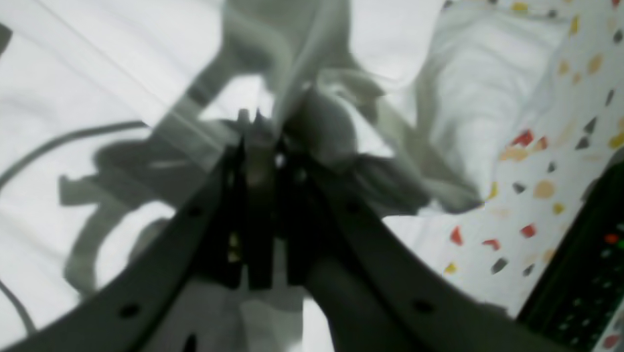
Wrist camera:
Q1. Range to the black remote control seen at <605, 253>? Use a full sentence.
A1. Relative to the camera, the black remote control seen at <605, 253> sits at a depth of 9.1 inches.

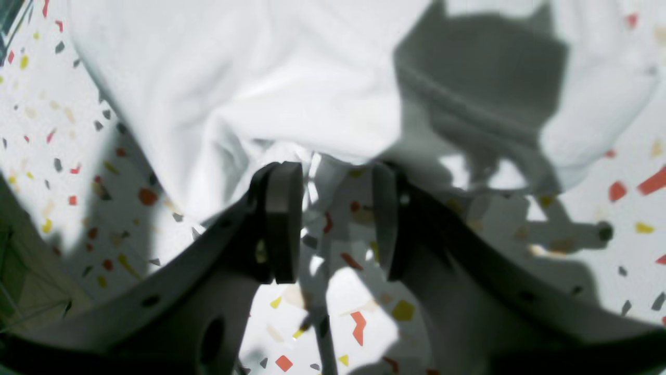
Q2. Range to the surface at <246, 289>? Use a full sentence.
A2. Relative to the camera, the surface at <246, 289> sits at a depth of 3.4 inches.

